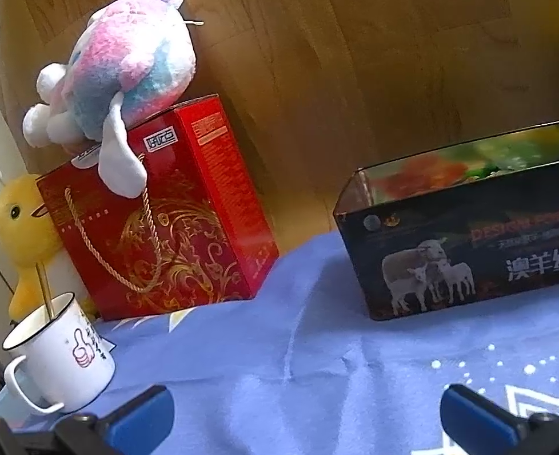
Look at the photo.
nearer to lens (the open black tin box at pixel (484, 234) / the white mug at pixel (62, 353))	The open black tin box
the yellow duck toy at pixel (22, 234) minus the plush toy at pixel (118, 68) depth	12 centimetres
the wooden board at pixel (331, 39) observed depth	42 centimetres
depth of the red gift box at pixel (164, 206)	40 centimetres
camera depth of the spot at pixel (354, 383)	24 centimetres
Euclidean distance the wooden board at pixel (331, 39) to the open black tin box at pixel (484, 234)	27 centimetres
